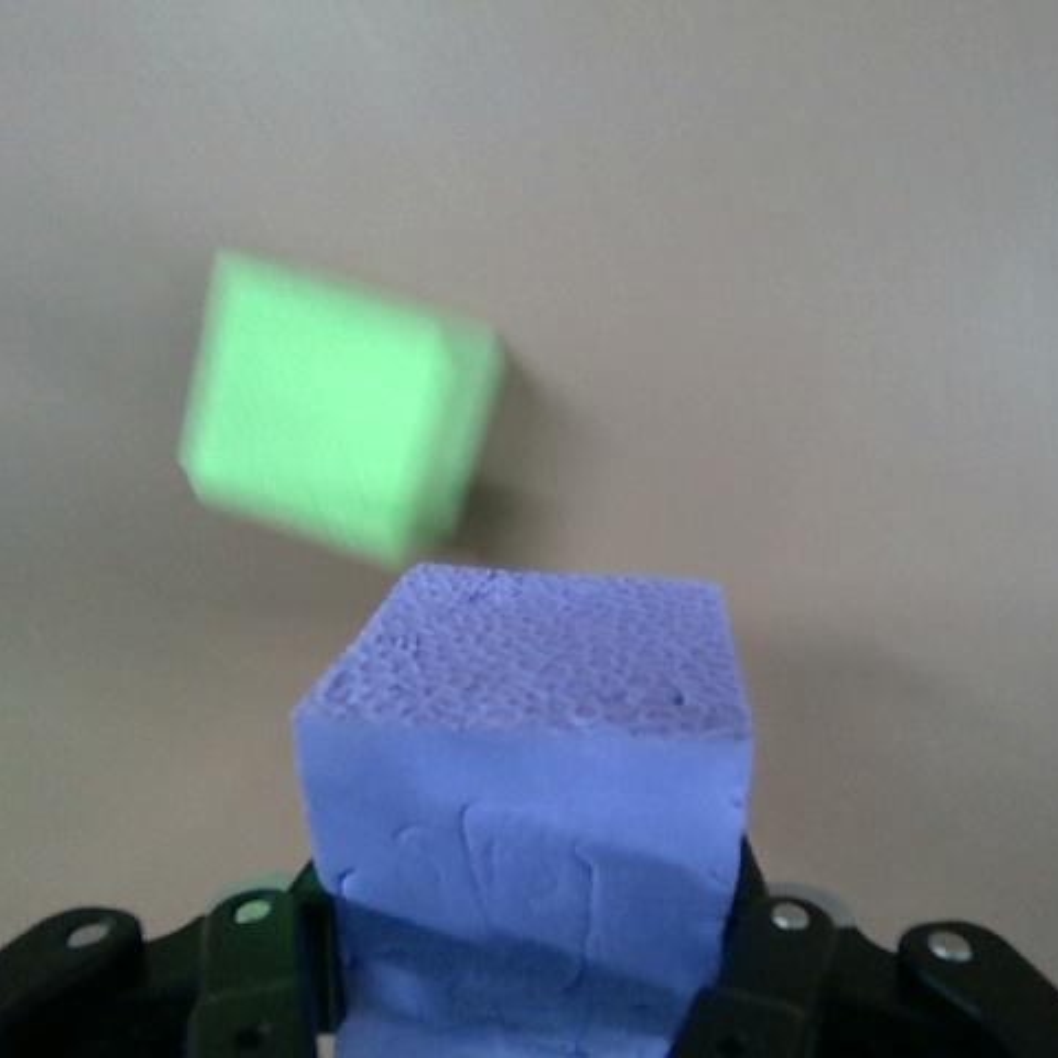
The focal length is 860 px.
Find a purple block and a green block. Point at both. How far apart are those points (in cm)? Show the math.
Purple block: at (527, 739), depth ≈ 10.7 cm
Green block: at (340, 395), depth ≈ 21.5 cm
Difference in the image plane ≈ 8.3 cm
Depth difference = 21.5 − 10.7 = 10.8 cm
Distance = √(difference in the image plane² + depth difference²) = √(8.3² + 10.8²) = 13.6 cm
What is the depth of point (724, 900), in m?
0.114
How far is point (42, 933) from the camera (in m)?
0.106
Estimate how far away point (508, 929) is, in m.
0.116
